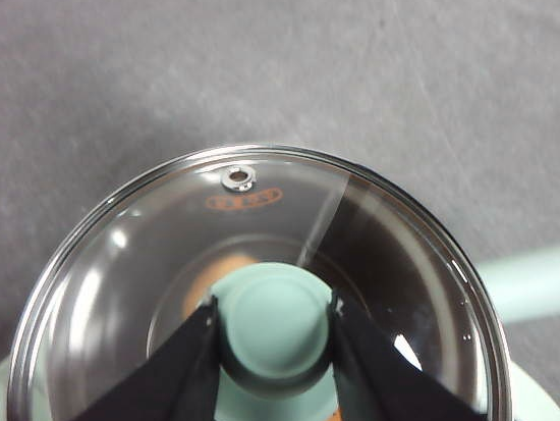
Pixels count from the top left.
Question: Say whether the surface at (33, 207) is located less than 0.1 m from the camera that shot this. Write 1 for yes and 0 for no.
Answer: 0

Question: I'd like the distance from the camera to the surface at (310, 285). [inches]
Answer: It's roughly 4.7 in from the lens.

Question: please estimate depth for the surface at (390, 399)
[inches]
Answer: Its depth is about 3.0 in.

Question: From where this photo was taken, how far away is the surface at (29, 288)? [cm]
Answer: It's 31.3 cm away.

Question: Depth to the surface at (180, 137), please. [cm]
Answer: 36.4 cm from the camera.

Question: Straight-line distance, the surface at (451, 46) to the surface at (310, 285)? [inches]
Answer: Roughly 14.5 in.

